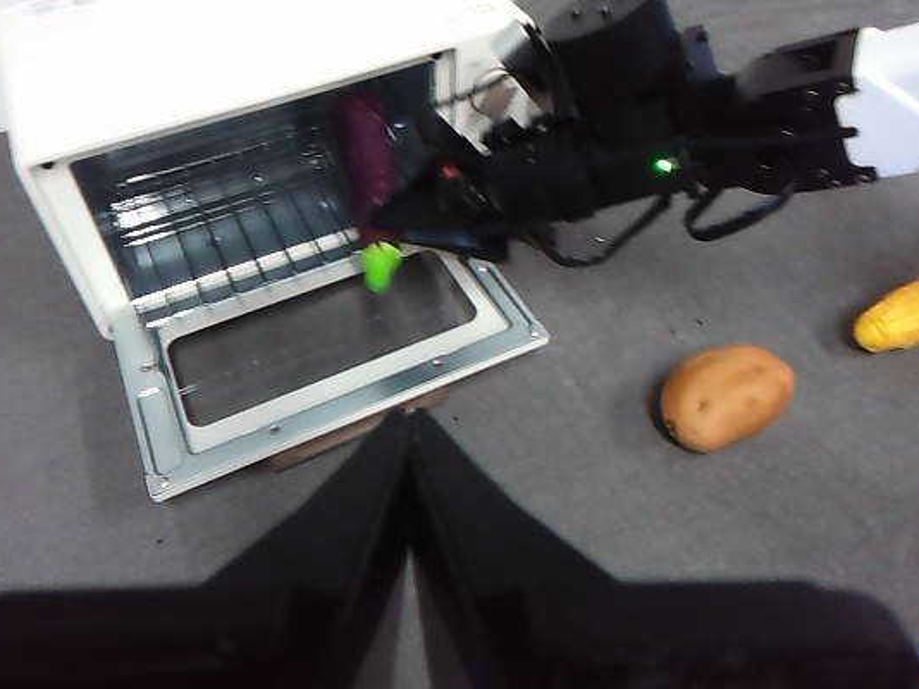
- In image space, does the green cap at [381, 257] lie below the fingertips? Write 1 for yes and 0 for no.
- 0
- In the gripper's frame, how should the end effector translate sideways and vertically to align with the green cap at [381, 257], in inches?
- left 0.8 in, down 4.4 in
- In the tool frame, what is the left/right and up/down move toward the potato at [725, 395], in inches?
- right 8.2 in, down 7.2 in
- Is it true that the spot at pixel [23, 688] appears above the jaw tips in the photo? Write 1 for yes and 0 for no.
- 0
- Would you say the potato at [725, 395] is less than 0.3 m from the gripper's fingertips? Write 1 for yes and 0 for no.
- 0
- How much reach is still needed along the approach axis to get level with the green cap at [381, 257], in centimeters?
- 42.5 cm
